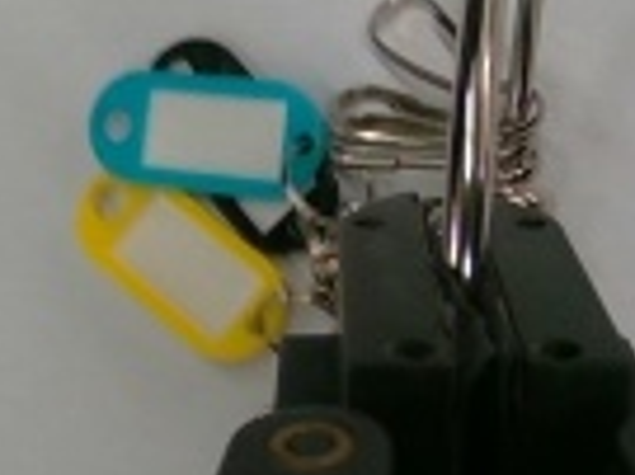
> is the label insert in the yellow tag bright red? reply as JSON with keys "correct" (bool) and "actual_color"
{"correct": false, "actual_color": "white"}
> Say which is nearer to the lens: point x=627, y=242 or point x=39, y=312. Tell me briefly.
That would be point x=627, y=242.
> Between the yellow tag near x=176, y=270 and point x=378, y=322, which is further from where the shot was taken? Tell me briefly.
The yellow tag near x=176, y=270, I'd say.
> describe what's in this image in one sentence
A dark gripper is over a bunch of plastic key tags with metal rings and chains on a pale surface.
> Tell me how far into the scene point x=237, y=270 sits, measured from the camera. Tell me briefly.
Estimated at 19.4 centimeters.
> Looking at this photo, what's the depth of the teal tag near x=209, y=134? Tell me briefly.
19.2 centimeters or so.
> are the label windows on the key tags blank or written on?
they look blank
